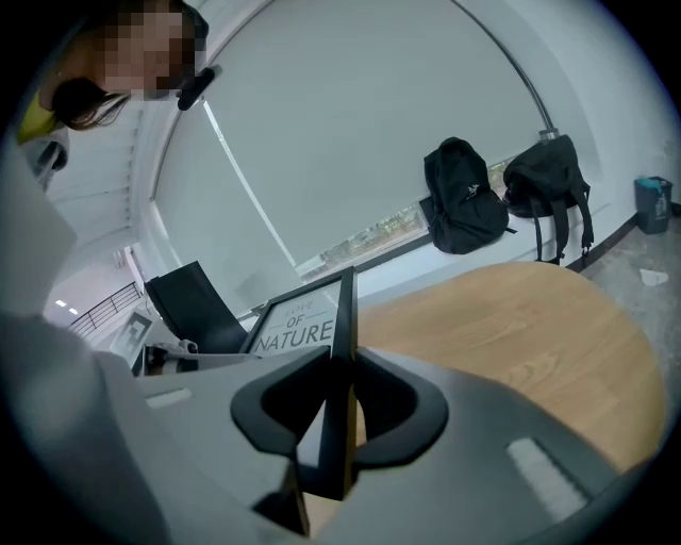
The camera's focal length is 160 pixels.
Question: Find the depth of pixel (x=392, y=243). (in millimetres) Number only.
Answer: 948

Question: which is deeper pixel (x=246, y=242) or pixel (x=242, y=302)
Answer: pixel (x=242, y=302)

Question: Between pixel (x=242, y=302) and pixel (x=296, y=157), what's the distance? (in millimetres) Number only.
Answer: 1309

